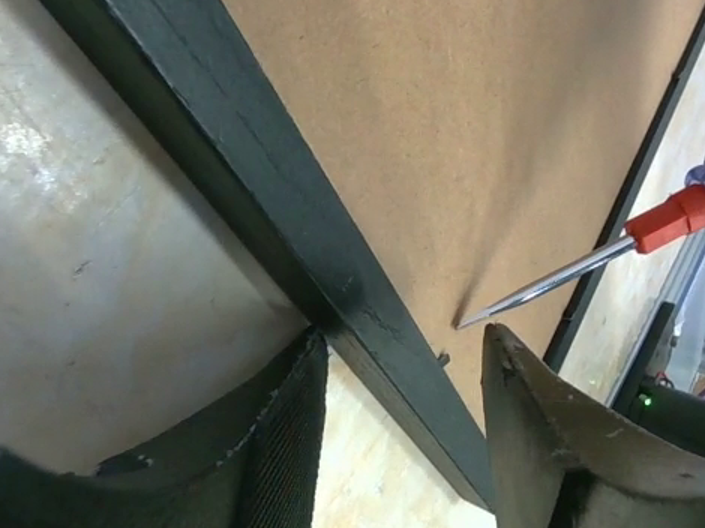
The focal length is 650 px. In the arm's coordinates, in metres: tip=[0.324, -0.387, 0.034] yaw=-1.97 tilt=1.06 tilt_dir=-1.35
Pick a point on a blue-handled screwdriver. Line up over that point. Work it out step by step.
Blue-handled screwdriver: at (671, 218)
Going straight down, the gripper lands at: (369, 329)
Error right in the image ≈ 0.075 m
Error up in the image ≈ 0.018 m
Image right, in the arm's axes = (cos(yaw), sin(yaw)) = (cos(-1.97), sin(-1.97)) = (-0.389, -0.921)
Image up, in the arm's axes = (-sin(yaw), cos(yaw)) = (0.921, -0.389)
Move = error right × image right + error up × image up = 0.075 × (-0.389, -0.921) + 0.018 × (0.921, -0.389) = (-0.013, -0.076) m
Goal = tip + move = (0.324, -0.387) + (-0.013, -0.076) = (0.311, -0.463) m
Length of the move = √((-0.013)² + (-0.076)²) = 0.077 m
Lined up before the move (within 0.02 m)? 0.077 ≥ 0.02, so no
